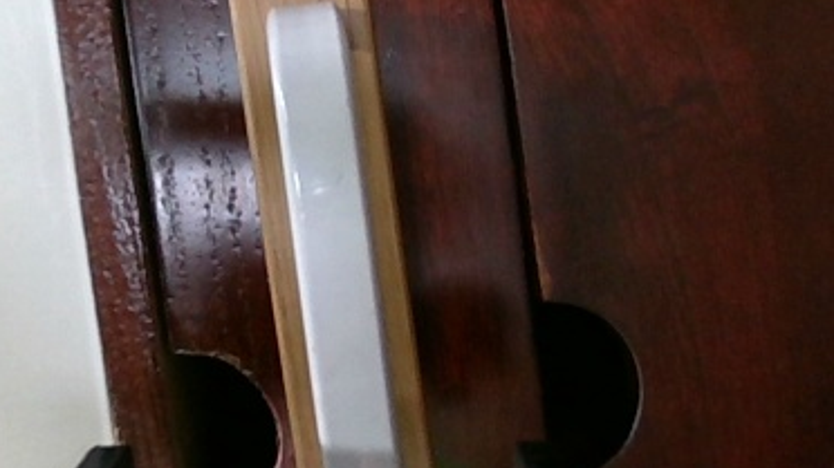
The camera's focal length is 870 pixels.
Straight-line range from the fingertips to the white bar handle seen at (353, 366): 0.6 in.
